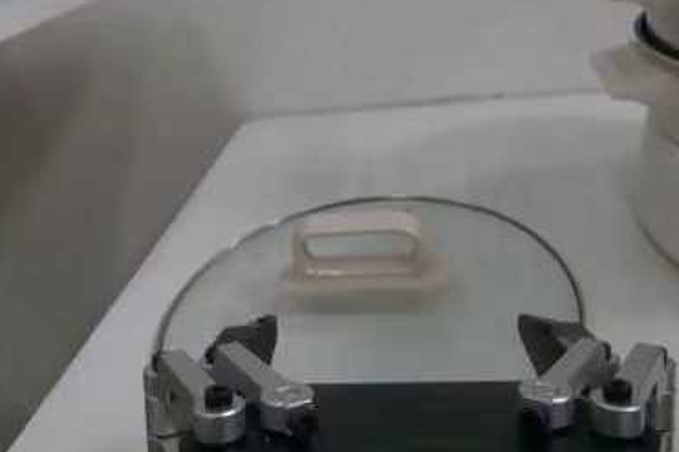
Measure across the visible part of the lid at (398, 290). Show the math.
Physical size: about 28.7 cm
Edges: (182, 290), (577, 290)
Apparent size = 577 - 182 = 395 px
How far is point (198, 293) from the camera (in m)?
0.45
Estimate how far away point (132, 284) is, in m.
0.48
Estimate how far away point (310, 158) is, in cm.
64.4
